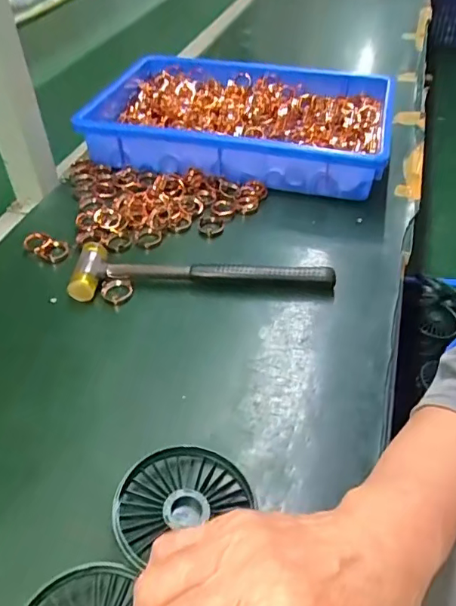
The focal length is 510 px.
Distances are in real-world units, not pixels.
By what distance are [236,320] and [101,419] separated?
0.140 metres

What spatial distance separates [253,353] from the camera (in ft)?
1.397

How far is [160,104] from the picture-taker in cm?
67.9

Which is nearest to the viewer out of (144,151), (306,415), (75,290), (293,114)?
(306,415)

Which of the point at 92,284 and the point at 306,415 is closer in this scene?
the point at 306,415

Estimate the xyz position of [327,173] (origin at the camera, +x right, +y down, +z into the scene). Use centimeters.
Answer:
(10.9, -14.2, 56.1)

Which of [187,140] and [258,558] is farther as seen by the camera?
[187,140]

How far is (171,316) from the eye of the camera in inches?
17.95

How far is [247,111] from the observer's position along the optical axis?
67.2 centimetres

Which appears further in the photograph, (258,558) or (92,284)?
(92,284)

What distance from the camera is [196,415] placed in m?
0.386

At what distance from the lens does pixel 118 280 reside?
0.477m

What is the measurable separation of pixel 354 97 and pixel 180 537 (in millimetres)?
647

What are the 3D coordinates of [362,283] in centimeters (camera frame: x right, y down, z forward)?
(12.8, -1.9, 48.7)

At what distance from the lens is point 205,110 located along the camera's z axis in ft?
2.196

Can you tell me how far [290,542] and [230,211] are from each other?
0.408 meters

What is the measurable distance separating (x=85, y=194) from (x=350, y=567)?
1.592 feet

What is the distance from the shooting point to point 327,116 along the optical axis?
67.7 cm

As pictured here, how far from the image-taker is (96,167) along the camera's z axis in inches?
24.04

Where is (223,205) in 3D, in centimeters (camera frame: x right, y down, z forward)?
(-0.5, -10.7, 56.3)

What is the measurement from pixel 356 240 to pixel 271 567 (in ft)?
1.319

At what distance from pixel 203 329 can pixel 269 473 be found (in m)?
0.141

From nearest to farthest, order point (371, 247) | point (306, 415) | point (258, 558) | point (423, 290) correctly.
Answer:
1. point (258, 558)
2. point (306, 415)
3. point (371, 247)
4. point (423, 290)
